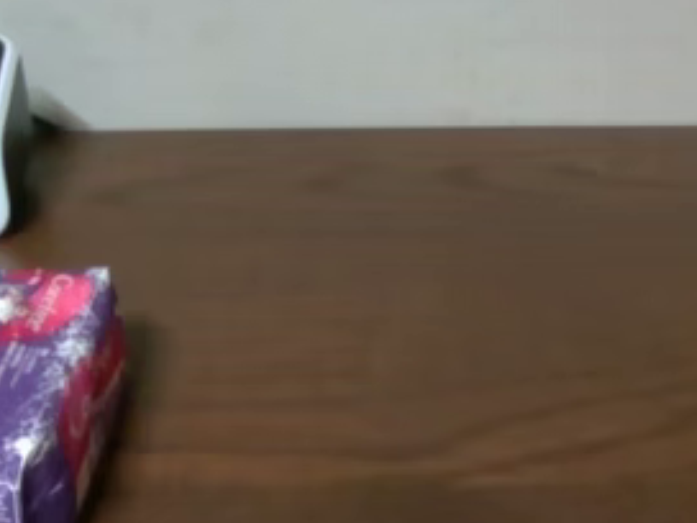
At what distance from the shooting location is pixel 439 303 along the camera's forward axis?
421 millimetres

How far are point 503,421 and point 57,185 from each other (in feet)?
1.101

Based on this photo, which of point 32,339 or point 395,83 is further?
point 395,83

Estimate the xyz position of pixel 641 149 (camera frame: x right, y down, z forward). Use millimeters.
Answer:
(206, -78, 583)

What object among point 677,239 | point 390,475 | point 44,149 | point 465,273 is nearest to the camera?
point 390,475

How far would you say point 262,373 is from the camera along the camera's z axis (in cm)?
37.5

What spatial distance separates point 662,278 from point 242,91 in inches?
12.56

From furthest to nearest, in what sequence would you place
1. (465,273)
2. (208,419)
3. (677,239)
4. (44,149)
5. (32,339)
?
(44,149) > (677,239) > (465,273) > (208,419) > (32,339)

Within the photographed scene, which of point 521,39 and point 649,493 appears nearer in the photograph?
point 649,493

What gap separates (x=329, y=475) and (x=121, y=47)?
0.379 meters

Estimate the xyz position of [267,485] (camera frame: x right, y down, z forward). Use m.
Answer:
(-0.031, 0.086, 0.318)

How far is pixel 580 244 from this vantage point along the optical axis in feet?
1.546

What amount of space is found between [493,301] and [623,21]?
275 millimetres

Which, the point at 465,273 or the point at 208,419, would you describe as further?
the point at 465,273

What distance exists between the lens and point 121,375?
1.129ft

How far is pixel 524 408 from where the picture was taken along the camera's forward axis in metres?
0.355

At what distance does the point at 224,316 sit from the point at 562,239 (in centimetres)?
19.9

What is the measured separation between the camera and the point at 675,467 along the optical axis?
0.325 metres

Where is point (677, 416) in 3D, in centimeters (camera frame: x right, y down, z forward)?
(13.9, 6.5, 35.0)

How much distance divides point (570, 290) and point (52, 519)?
0.275 meters

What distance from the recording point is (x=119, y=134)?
60.6cm

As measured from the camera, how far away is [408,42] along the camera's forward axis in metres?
0.586

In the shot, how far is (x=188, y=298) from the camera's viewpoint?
426mm
